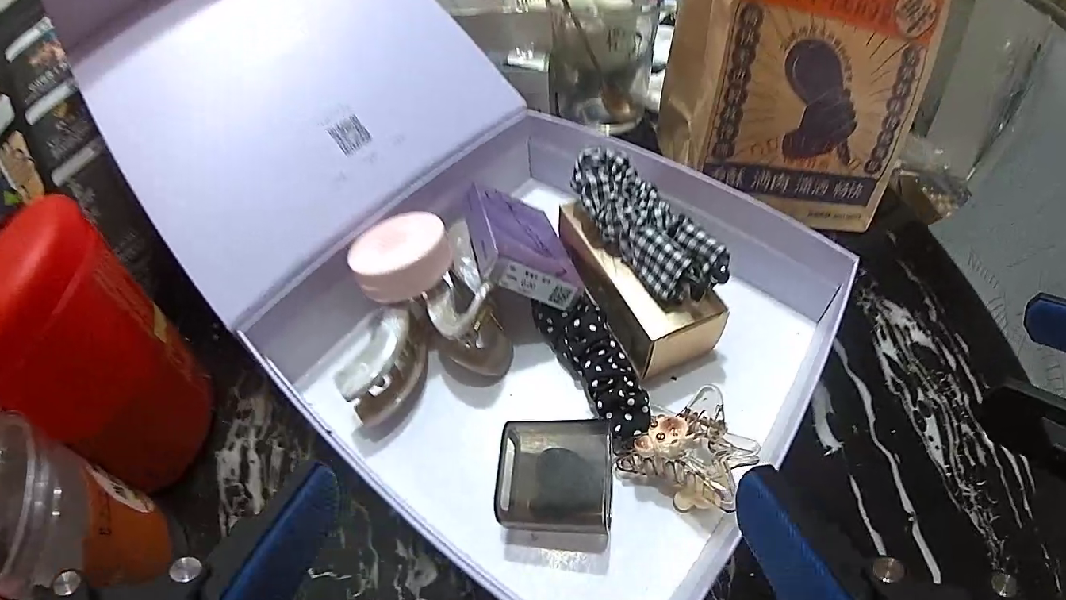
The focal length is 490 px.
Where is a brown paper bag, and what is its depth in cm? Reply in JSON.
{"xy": [814, 7], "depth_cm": 18.1}
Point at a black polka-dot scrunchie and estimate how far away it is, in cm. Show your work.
Pixel: (580, 336)
Opposite edges: (578, 376), (621, 347)
Apparent size = √((621 - 578)² + (376 - 347)²) = 52 px
Physical size ≈ 2.4 cm
Distance = focal length · physical size / apparent size = 490 · 2.4 / 52 = 22.6 cm
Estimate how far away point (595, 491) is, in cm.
18.0
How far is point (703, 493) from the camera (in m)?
0.18
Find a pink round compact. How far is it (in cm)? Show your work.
Pixel: (400, 258)
Opposite edges: (356, 280), (446, 235)
Apparent size = √((446 - 356)² + (280 - 235)²) = 101 px
Physical size ≈ 4.7 cm
Distance = focal length · physical size / apparent size = 490 · 4.7 / 101 = 22.8 cm
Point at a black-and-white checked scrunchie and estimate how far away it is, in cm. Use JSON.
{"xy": [669, 251], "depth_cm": 20.7}
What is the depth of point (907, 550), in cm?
17.2
